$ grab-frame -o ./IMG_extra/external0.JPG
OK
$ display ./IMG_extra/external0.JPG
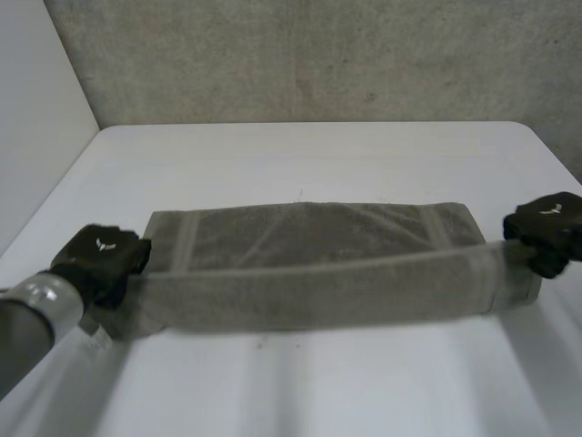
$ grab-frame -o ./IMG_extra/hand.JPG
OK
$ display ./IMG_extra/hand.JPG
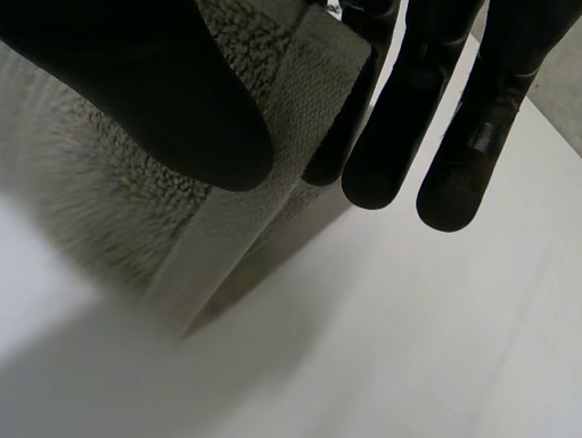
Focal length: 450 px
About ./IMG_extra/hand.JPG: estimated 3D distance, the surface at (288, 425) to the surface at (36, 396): 4 inches
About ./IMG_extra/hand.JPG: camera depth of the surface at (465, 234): 14 inches
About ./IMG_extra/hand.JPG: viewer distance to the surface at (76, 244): 7 inches
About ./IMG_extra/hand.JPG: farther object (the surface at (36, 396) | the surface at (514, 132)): The surface at (514, 132)
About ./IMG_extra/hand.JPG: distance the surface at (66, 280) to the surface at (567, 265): 17 inches
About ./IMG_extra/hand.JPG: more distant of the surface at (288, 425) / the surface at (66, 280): The surface at (288, 425)
